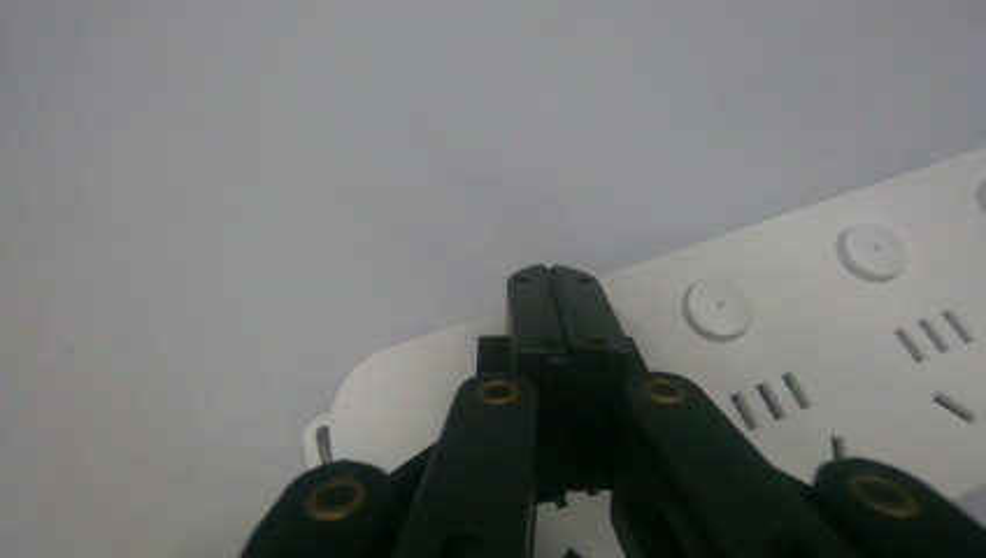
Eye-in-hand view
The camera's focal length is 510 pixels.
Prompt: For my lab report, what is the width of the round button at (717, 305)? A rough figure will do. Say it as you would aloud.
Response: fourteen millimetres

